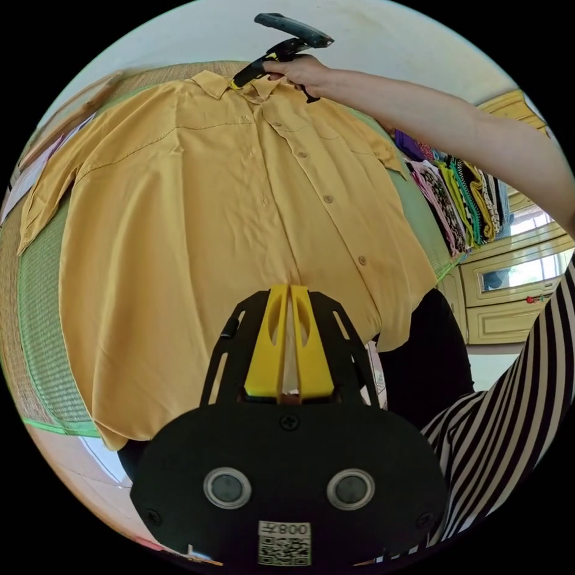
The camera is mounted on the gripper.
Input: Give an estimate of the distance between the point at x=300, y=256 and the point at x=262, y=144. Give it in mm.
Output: My estimate is 246 mm.
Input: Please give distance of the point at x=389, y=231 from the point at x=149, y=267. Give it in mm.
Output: The distance is about 454 mm.
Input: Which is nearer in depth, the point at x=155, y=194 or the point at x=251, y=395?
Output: That would be the point at x=251, y=395.
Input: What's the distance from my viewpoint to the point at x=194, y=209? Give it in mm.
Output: Estimated at 203 mm.
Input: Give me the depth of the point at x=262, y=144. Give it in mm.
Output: The camera is 269 mm from the point at x=262, y=144.
